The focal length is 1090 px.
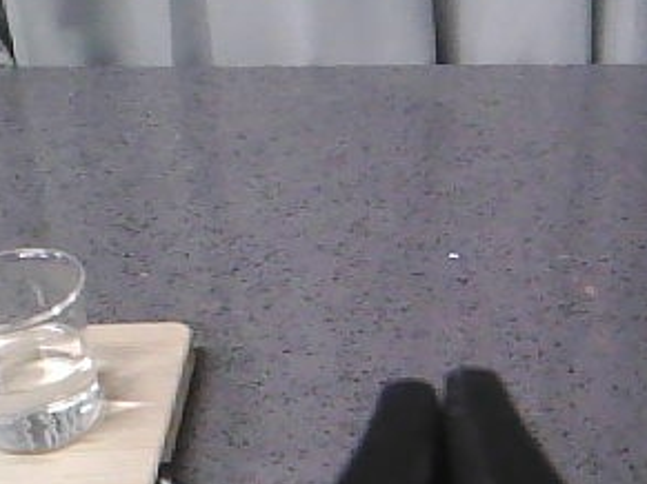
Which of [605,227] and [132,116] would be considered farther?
[132,116]

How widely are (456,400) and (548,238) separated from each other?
0.465 m

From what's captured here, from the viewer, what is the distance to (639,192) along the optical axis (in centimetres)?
59.9

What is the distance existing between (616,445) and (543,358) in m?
0.060

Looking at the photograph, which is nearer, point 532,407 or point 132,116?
point 532,407

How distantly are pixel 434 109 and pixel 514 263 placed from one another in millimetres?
184

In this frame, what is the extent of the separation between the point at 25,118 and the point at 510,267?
0.338 metres

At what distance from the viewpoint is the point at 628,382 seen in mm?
461

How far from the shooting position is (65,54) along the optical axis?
0.780m

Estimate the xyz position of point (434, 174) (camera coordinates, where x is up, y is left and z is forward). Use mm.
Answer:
(39, -64, 627)

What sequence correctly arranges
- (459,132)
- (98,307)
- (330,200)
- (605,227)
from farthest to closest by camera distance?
1. (459,132)
2. (330,200)
3. (605,227)
4. (98,307)

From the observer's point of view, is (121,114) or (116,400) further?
(121,114)

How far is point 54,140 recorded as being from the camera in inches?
26.89

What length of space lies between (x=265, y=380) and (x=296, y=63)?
35.2cm

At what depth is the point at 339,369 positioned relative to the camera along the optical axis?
48.1 cm

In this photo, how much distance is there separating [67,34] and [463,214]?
338mm

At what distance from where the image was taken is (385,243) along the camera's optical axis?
56.7 centimetres

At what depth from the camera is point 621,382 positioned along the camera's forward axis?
0.462 m

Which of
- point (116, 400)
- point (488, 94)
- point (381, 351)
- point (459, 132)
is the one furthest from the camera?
point (488, 94)

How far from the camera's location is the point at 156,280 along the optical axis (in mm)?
548

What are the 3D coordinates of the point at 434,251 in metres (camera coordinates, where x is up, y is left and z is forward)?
(-0.005, -0.057, 0.556)

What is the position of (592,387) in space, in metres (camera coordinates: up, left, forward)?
(-0.062, -0.114, 0.460)

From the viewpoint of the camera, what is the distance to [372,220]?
1.918ft
